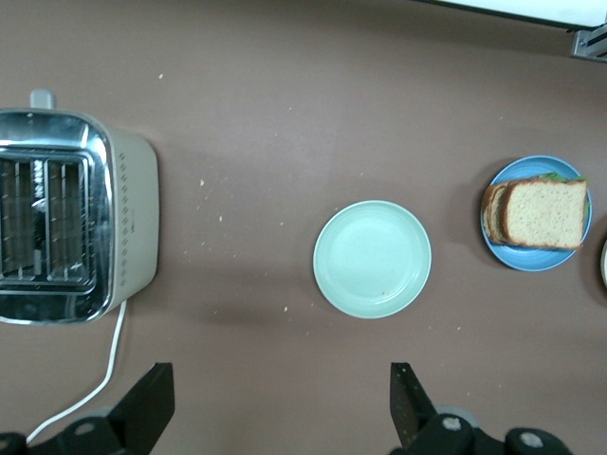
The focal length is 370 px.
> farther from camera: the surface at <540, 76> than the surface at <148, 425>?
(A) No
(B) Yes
(B) Yes
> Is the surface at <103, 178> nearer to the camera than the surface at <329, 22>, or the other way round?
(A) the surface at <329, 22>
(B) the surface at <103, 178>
(B) the surface at <103, 178>
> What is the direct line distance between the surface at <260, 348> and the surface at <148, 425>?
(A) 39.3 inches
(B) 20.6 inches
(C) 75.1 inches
(B) 20.6 inches
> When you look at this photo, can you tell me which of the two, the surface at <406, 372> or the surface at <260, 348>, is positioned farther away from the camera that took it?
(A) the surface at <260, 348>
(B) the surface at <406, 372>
(A) the surface at <260, 348>
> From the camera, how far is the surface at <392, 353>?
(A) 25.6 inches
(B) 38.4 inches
(A) 25.6 inches
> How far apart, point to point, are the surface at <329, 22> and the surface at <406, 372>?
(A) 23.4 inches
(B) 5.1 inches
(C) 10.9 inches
(A) 23.4 inches
